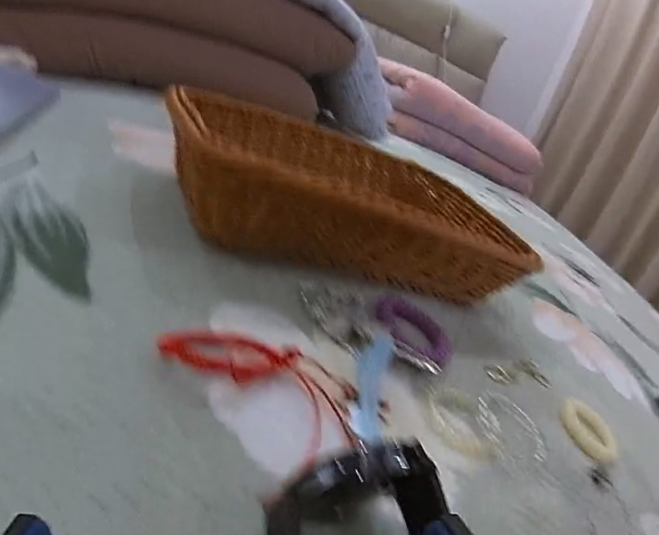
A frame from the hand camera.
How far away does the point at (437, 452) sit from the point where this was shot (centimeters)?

21.6 cm.

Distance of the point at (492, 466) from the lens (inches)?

8.9 in.

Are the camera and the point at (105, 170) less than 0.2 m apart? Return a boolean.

False

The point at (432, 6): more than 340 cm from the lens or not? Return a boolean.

False

